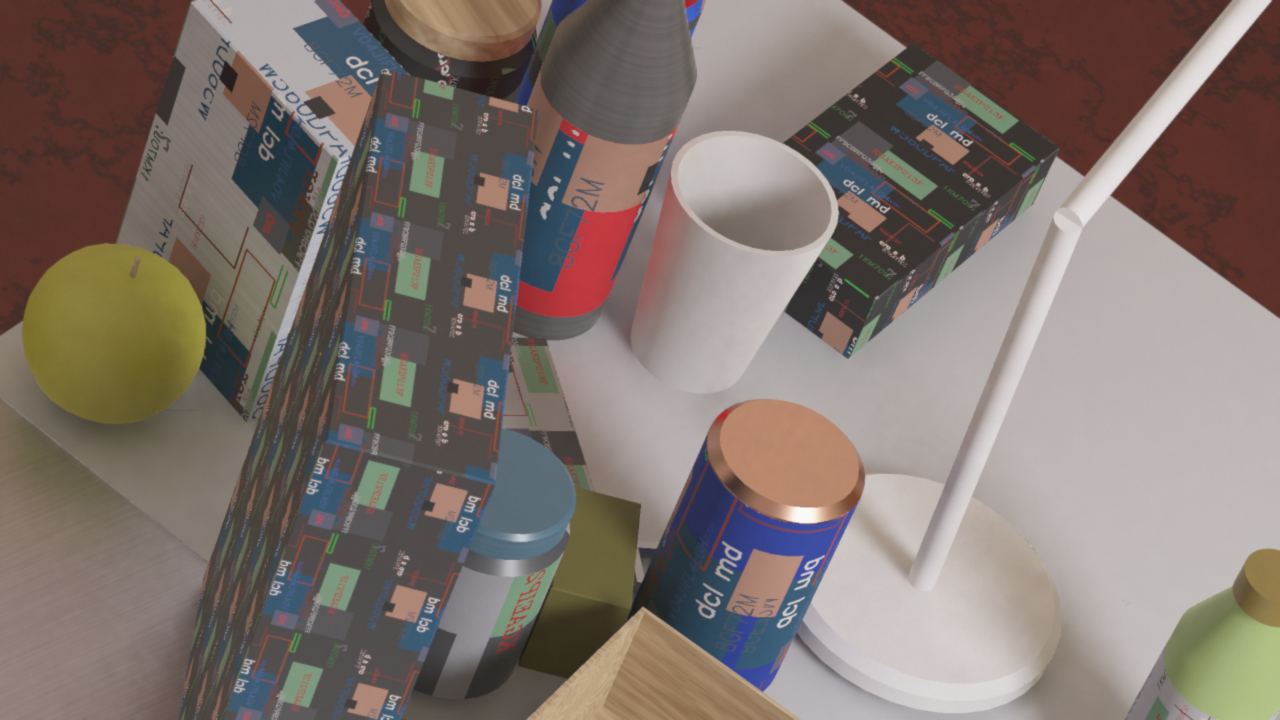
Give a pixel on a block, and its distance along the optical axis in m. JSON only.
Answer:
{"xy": [586, 586], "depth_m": 2.038}

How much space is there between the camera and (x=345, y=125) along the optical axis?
6.646 ft

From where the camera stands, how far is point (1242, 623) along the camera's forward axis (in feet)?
6.620

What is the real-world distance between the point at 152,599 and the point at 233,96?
0.205 metres

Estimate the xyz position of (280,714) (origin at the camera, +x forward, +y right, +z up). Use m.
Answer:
(1.811, -0.128, -0.126)

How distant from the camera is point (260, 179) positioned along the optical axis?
205.3 centimetres

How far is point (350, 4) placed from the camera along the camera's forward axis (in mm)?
3575

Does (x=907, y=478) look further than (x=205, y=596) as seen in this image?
Yes

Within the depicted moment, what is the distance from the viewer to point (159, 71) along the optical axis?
3.469 m

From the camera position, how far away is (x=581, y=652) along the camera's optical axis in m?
2.057

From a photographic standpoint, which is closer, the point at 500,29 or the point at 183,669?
the point at 183,669

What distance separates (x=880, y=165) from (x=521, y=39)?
7.83 inches

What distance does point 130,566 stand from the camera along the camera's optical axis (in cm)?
204.4

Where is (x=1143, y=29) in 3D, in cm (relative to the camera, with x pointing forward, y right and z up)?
(381.8, 37.8, 24.8)

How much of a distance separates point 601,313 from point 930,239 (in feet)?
0.509

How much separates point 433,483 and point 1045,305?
33.6 cm

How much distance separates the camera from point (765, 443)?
79.49 inches

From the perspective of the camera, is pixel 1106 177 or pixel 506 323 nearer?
pixel 506 323

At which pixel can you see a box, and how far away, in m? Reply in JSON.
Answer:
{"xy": [909, 192], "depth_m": 2.281}
